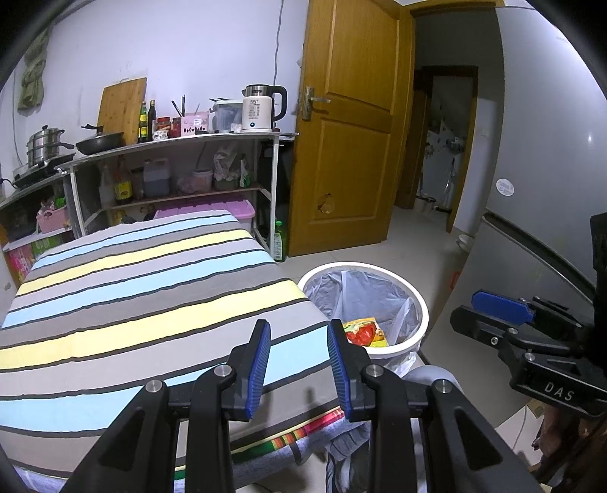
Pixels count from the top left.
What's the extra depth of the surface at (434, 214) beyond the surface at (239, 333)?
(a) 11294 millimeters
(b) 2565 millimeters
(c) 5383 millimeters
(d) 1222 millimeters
b

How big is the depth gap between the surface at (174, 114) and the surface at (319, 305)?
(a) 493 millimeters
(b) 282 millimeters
a

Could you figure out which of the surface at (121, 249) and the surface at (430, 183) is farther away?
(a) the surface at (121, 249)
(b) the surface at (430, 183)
b

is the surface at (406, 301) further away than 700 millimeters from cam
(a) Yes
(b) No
b

